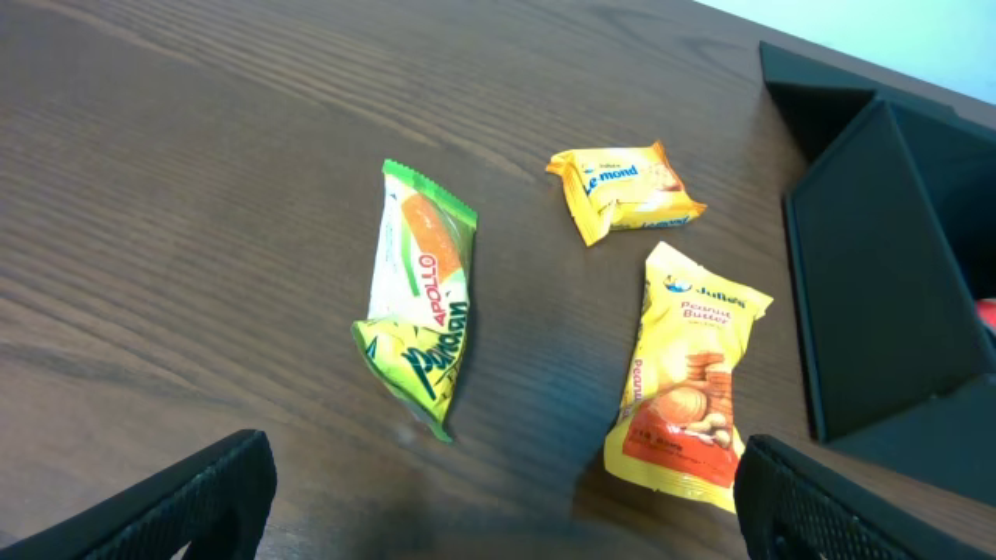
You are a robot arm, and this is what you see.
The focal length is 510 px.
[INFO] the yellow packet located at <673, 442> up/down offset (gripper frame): down by 7.2 cm
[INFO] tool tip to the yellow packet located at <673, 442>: 12.7 cm
